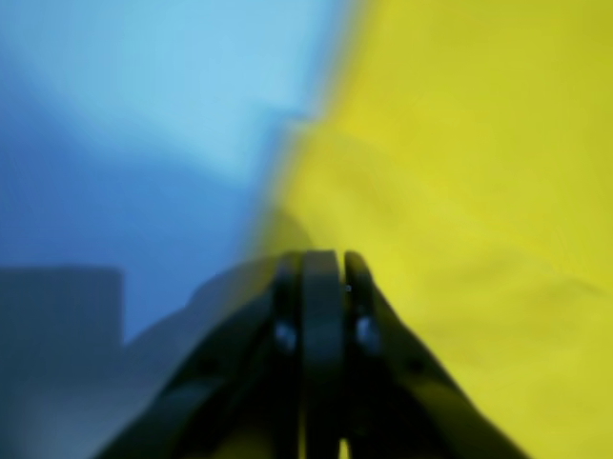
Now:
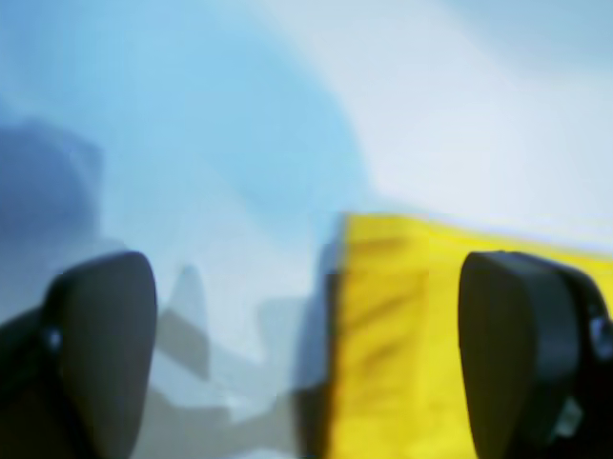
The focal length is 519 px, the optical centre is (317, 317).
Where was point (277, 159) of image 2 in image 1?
out of view
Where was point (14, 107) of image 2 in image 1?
out of view
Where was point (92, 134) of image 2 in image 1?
out of view
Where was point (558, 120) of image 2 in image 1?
out of view
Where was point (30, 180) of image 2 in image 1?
out of view
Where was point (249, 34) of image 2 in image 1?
out of view
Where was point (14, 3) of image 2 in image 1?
out of view
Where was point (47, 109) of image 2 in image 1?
out of view
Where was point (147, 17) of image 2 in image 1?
out of view
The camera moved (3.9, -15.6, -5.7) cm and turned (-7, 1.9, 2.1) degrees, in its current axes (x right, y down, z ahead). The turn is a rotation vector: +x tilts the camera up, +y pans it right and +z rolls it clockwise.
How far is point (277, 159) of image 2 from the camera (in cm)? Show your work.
In image 1: out of view, so can't triangulate
Depth by eye ~ 13.7 cm
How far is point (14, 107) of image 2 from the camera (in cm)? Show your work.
In image 1: out of view, so can't triangulate
Depth by eye ~ 13.1 cm
